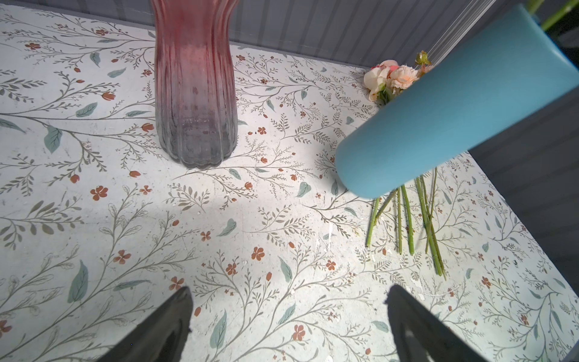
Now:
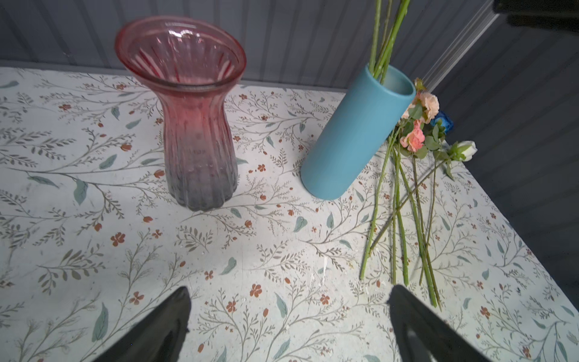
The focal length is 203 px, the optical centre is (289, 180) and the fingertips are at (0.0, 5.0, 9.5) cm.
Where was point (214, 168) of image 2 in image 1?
[214, 115]
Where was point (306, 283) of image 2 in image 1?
[311, 248]
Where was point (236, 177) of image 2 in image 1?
[235, 136]
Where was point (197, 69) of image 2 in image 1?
out of view
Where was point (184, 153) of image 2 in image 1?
[180, 93]
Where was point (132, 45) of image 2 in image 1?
out of view
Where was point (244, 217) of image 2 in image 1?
[243, 178]
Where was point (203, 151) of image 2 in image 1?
[203, 93]
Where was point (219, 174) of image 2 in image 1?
[220, 124]
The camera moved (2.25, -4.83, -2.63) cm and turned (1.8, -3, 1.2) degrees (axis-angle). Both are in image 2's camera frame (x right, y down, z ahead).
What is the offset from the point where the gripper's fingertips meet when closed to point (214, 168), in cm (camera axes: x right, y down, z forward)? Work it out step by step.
Same point in image 1: (214, 115)
Lens distortion: small
Without the rotation = (214, 115) rotated by (-1.8, 3, -1.2) degrees = (225, 124)
Parallax in y = 124 - 168 = -44 px
Pixels from centre = 124 - 180 = -56 px
Depth = (focal length * move down - pixels from centre * move ahead) / parallax = (203 * (-4.83) - (-56) * (-2.63)) / (-44) = (-980.49 - 147.28) / (-44) = -1127.77 / (-44) = 25.6 cm
Right of the camera = (x - centre x) * depth / focal length = (214 - 289) * 25.6 / 203 = -9.5 cm
Down from the camera = (y - centre y) * depth / focal length = (168 - 180) * 25.6 / 203 = -1.5 cm
Offset = (right, down, depth) - fingertips = (-9.5, -1.5, 25.6) - (0.0, 5.0, 9.5) = (-9.5, -6.5, 16.1) cm
If I closed now, would that point be between the fingertips? no
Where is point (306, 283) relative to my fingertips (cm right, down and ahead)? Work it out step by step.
Same point in image 1: (311, 248)
Lens distortion: small, but non-square pixels can throw off triangulation
Depth by eye: about 31.1 cm
Right of the camera: about 2.6 cm
Down from the camera: about 14.7 cm
Offset = (right, down, depth) - fingertips = (2.6, 14.7, 31.1) - (0.0, 5.0, 9.5) = (2.6, 9.7, 21.6) cm
If I closed now, would that point be between the fingertips? no
